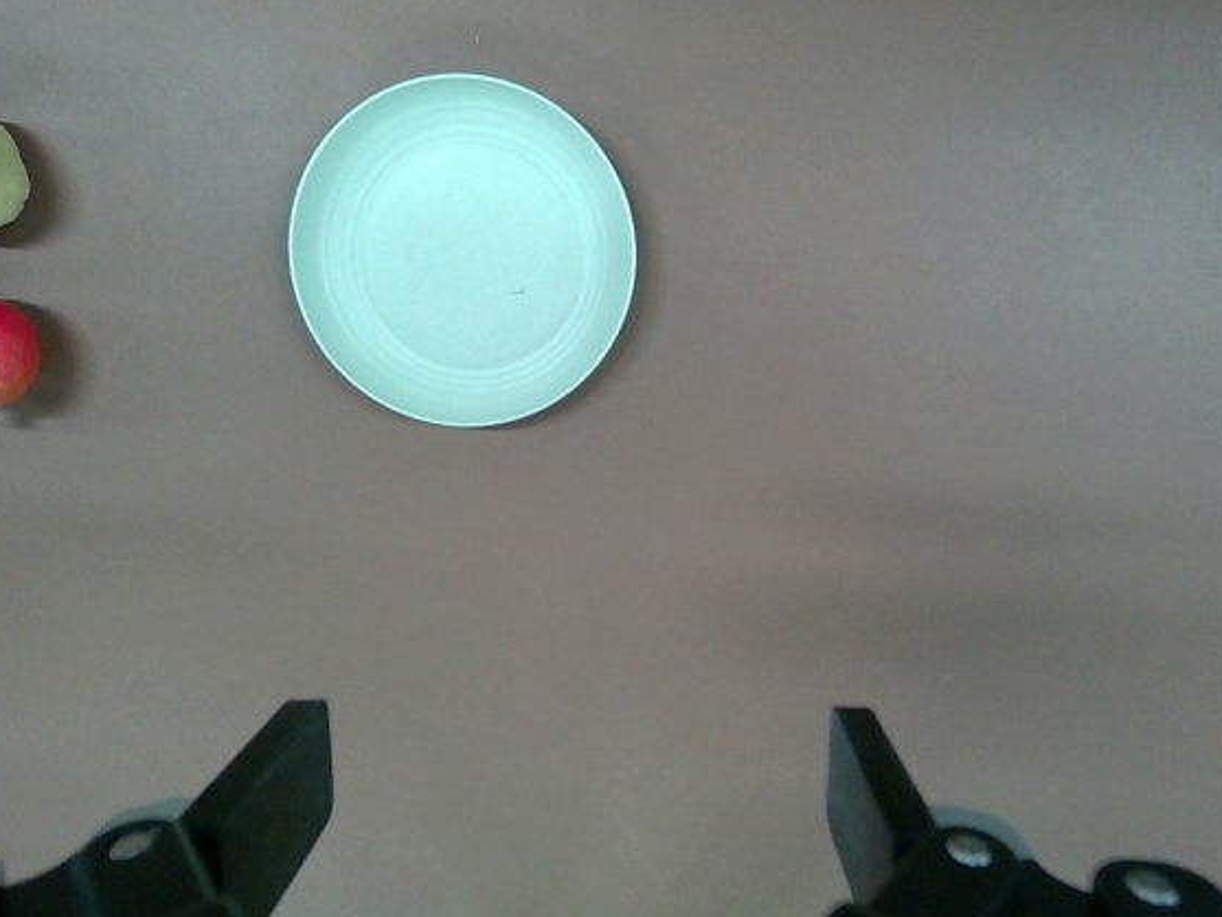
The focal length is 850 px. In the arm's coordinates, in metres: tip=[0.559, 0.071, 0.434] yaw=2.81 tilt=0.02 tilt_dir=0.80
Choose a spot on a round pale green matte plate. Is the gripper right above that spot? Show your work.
Round pale green matte plate: pixel (466, 257)
Where the gripper would land: (628, 418)
Gap right in the image ~ -0.106 m
Gap up in the image ~ 0.109 m
Image right, in the arm's axes = (cos(yaw), sin(yaw)) = (cos(2.81), sin(2.81)) = (-0.946, 0.326)
Image up, in the arm's axes = (-sin(yaw), cos(yaw)) = (-0.326, -0.946)
Move = gap right * image right + gap up * image up = -0.106 * (-0.946, 0.326) + 0.109 * (-0.326, -0.946) = (0.065, -0.138) m
Goal = tip + move = (0.559, 0.071) + (0.065, -0.138) = (0.624, -0.067) m
Length of the move = sqrt(0.065**2 + (-0.138)**2) = 0.153 m
Lined up (within 0.02 m)? 0.153 >= 0.02, so no
